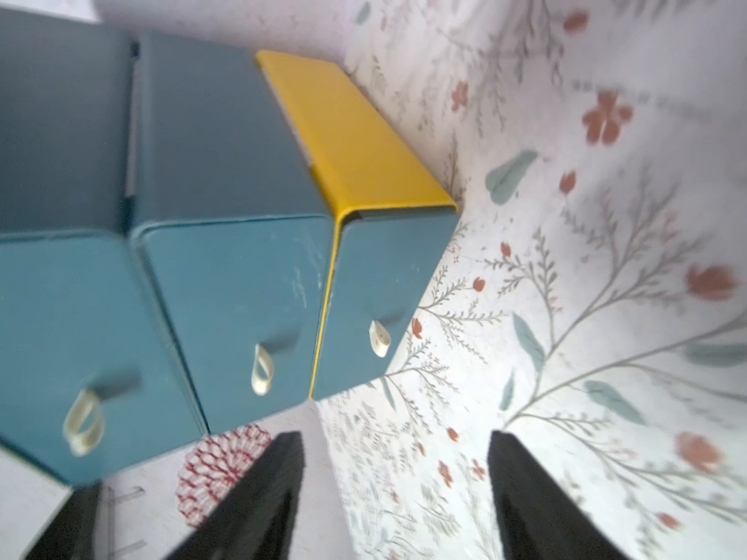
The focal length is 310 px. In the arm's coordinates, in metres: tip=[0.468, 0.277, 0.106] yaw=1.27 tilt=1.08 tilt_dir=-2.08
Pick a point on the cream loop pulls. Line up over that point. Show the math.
Cream loop pulls: pixel (260, 369)
Going straight down, the gripper lands at: (579, 371)
Gap right in the image ≈ -0.107 m
Gap up in the image ≈ -0.023 m
Image right, in the arm's axes = (cos(yaw), sin(yaw)) = (cos(1.27), sin(1.27)) = (0.296, 0.955)
Image up, in the arm's axes = (-sin(yaw), cos(yaw)) = (-0.955, 0.296)
Move = gap right * image right + gap up * image up = -0.107 * (0.296, 0.955) + (-0.023) * (-0.955, 0.296) = (-0.010, -0.109) m
Goal = tip + move = (0.468, 0.277) + (-0.010, -0.109) = (0.458, 0.168) m
Distance to move = sqrt((-0.010)^2 + (-0.109)^2) = 0.109 m
Lined up to begin with (within 0.02 m)? 0.109 >= 0.02, so no
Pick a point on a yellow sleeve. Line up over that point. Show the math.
Yellow sleeve: pixel (357, 141)
Going straight down, the gripper lands at: (579, 371)
Gap right in the image ≈ -0.118 m
Gap up in the image ≈ 0.094 m
Image right, in the arm's axes = (cos(yaw), sin(yaw)) = (cos(1.27), sin(1.27)) = (0.296, 0.955)
Image up, in the arm's axes = (-sin(yaw), cos(yaw)) = (-0.955, 0.296)
Move = gap right * image right + gap up * image up = -0.118 * (0.296, 0.955) + 0.094 * (-0.955, 0.296) = (-0.125, -0.085) m
Goal = tip + move = (0.468, 0.277) + (-0.125, -0.085) = (0.343, 0.192) m
Distance to move = sqrt((-0.125)^2 + (-0.085)^2) = 0.151 m
Lined up to begin with (within 0.02 m)? 0.151 >= 0.02, so no
